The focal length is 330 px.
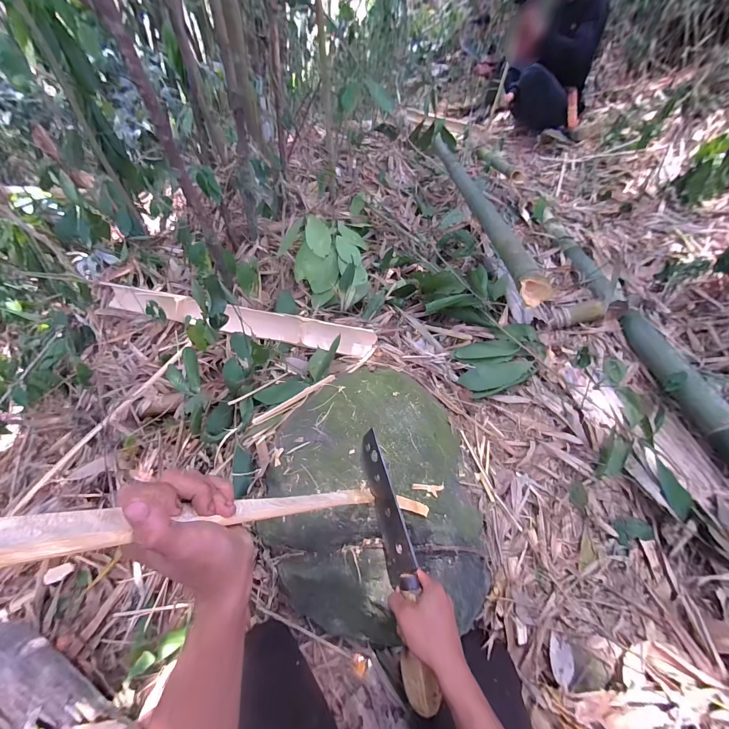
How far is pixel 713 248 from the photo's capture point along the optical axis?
47.78 inches

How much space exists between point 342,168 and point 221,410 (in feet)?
4.178

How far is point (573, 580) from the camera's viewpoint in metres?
0.642

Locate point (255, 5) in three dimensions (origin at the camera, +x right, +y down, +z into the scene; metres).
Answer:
(-0.314, -1.031, 0.947)

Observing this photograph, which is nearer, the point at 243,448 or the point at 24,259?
the point at 243,448

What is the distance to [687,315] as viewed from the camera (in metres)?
1.062

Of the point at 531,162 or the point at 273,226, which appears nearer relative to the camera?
the point at 273,226

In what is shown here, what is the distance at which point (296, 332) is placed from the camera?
100.0 cm

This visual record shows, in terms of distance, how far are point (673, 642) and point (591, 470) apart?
309 millimetres

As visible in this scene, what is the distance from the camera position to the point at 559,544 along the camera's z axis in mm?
677

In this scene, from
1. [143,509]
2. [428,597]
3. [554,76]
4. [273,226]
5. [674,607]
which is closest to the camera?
[143,509]

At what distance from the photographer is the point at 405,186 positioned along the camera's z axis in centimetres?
155.0

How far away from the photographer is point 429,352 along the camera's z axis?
37.89 inches

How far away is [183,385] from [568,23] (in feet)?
8.339

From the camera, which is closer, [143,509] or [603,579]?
[143,509]

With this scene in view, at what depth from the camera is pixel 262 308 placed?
1162 millimetres

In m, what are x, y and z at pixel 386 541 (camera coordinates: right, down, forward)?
(0.035, 0.279, 0.523)

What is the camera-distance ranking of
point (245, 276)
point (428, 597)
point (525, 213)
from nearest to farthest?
point (428, 597) → point (245, 276) → point (525, 213)

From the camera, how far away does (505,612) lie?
60.6 centimetres

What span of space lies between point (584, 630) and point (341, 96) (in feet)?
5.420

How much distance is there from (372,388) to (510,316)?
543 mm

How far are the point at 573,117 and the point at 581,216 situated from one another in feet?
3.311

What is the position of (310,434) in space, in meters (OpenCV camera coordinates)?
(-0.109, 0.143, 0.670)
